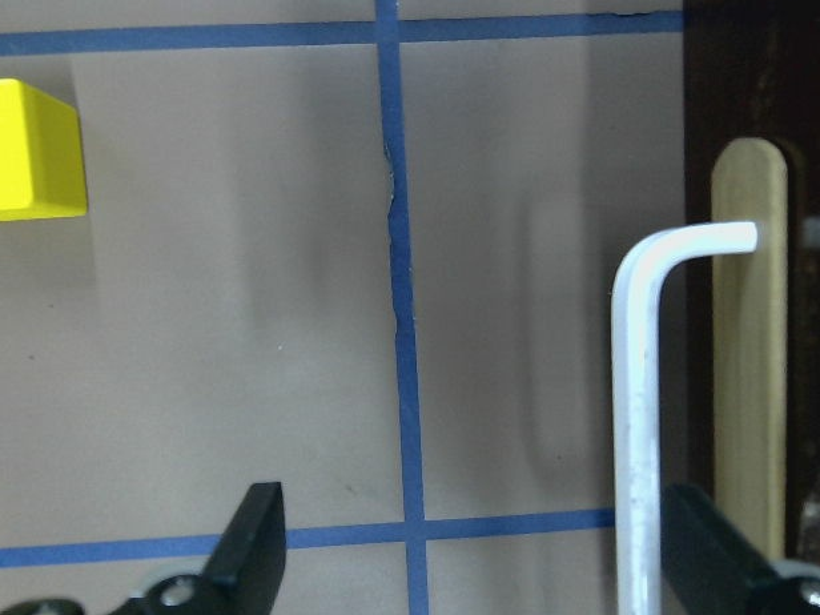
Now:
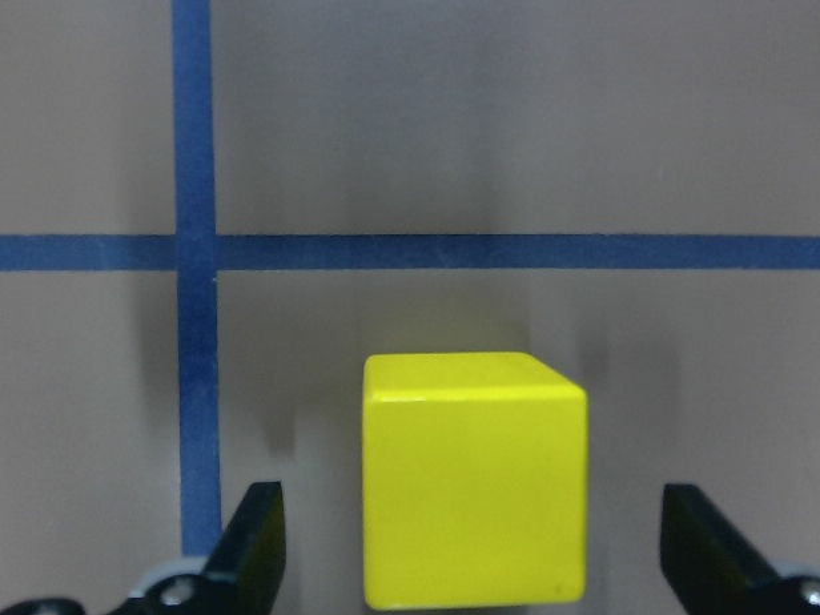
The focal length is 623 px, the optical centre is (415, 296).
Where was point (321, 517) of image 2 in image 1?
out of view
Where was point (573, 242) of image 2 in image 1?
[102, 36]
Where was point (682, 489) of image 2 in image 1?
on the gripper
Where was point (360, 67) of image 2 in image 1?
out of view
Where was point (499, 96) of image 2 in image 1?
out of view
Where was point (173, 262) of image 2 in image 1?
out of view
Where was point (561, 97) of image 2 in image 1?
out of view
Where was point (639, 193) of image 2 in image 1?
[144, 1]
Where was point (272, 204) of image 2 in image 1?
out of view
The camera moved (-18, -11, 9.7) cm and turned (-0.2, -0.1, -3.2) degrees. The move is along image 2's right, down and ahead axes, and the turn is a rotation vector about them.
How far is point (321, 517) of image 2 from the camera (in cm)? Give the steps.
Same point in image 1: out of view, so can't triangulate
Estimated depth ≈ 18.8 cm
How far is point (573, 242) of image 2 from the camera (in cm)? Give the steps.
Same point in image 1: (102, 36)
Lens distortion: small
With the camera's turn undone = (102, 36) rotated by (0.2, 0.1, 3.2) degrees = (118, 17)
Parallax in x = 118 − 573 = -455 px
Pixels from centre = 118 − 415 = -297 px
Depth = (focal length × move right − pixels from centre × move ahead) ÷ parallax = (623 × (-18) − (-297) × 9.7) ÷ (-455) = (-11214 − (-2880.9)) ÷ (-455) = -8333.1 ÷ (-455) = 18.3 cm
